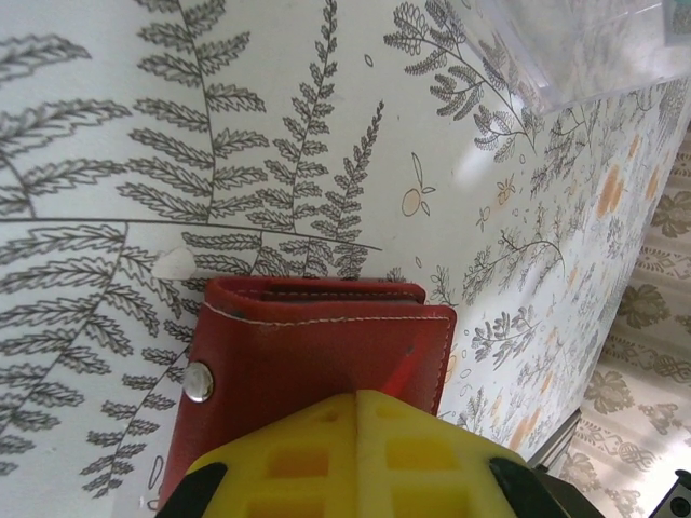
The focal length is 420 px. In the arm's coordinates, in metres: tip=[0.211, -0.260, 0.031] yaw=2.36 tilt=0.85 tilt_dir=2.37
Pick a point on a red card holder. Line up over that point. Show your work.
Red card holder: pixel (313, 351)
Going straight down, the gripper lands at: (301, 377)
Gap right in the picture ≈ -0.010 m (measured parallel to the ground, though from here the point appears right of the landing spot)
Gap up in the picture ≈ 0.021 m
Picture right, in the arm's axes = (cos(yaw), sin(yaw)) = (cos(2.36), sin(2.36)) = (-0.710, 0.704)
Picture up, in the arm's axes = (-sin(yaw), cos(yaw)) = (-0.704, -0.710)
Move = gap right × picture right + gap up × picture up = -0.010 × (-0.710, 0.704) + 0.021 × (-0.704, -0.710) = (-0.008, -0.022) m
Target = tip + move = (0.211, -0.260) + (-0.008, -0.022) = (0.203, -0.282) m
Length of the move = √((-0.008)² + (-0.022)²) = 0.023 m
Lined up before the move (within 0.02 m)? 0.023 ≥ 0.02, so no
